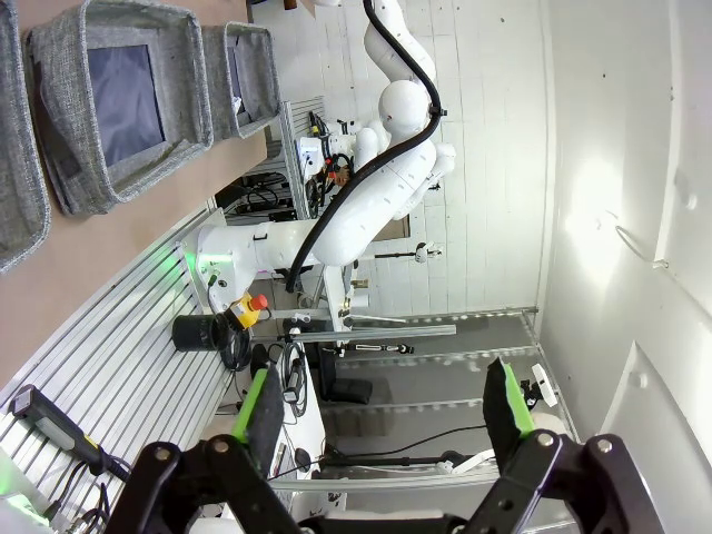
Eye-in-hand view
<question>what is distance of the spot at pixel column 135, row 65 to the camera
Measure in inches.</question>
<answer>17.8</answer>
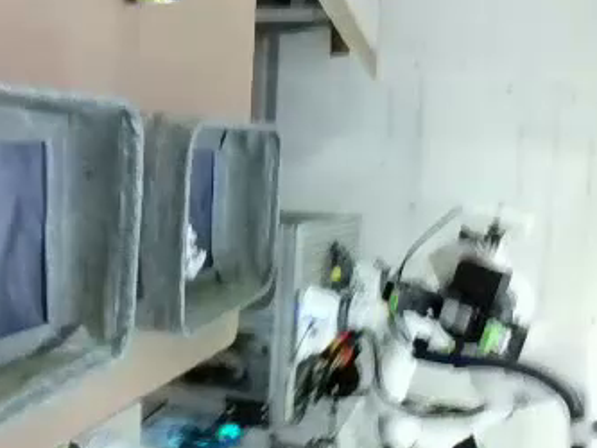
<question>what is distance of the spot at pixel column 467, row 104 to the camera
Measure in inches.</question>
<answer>132.1</answer>
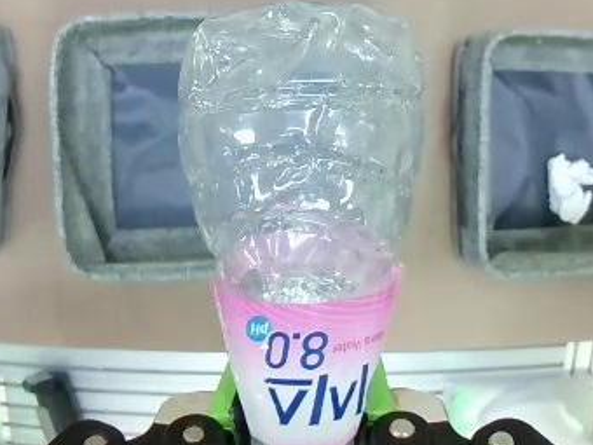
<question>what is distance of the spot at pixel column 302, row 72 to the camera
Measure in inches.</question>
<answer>4.1</answer>
